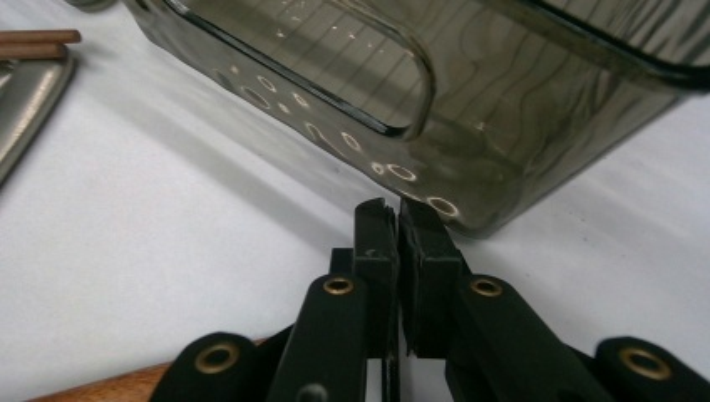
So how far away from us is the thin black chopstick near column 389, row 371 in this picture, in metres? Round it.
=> I'd say 0.08 metres.
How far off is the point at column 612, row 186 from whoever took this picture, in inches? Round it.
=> The depth is 5 inches.
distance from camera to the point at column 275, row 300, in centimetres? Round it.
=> Approximately 10 centimetres.
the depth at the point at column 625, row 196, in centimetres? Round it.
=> 12 centimetres.
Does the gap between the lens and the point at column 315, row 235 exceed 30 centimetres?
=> no
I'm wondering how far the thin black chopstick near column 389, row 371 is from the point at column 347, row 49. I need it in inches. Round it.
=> Roughly 4 inches in a straight line.
